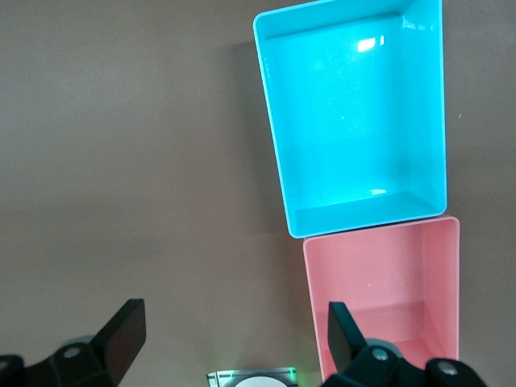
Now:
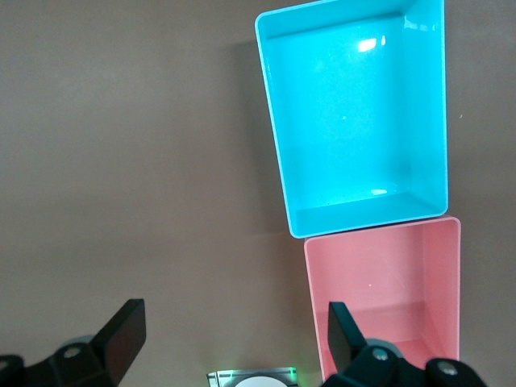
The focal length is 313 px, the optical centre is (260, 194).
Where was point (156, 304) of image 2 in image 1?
[155, 304]
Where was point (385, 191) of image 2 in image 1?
[385, 191]
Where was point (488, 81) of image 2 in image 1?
[487, 81]
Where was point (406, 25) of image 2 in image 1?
[405, 25]
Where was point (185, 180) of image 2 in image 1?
[184, 180]
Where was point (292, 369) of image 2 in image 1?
[292, 369]
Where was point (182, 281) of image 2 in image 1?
[182, 282]
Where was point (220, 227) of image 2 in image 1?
[219, 228]
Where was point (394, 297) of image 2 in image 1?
[394, 297]
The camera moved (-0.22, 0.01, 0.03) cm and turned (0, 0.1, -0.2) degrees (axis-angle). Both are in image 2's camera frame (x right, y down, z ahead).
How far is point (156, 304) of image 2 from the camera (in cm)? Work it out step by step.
In image 1: (155, 304)
Lens distortion: small
Corrected for the turn = (155, 304) rotated by (0, -0.1, 0.2) degrees = (154, 304)
Disparity in x = 154 - 156 = -2 px, too small to triangulate
Depth ≈ 63.9 cm
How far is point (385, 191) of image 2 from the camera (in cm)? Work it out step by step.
In image 1: (385, 191)
Lens distortion: small
Corrected for the turn = (385, 191) rotated by (0, -0.1, 0.2) degrees = (384, 191)
Disparity in x = 384 - 385 = -1 px, too small to triangulate
Depth ≈ 56.3 cm
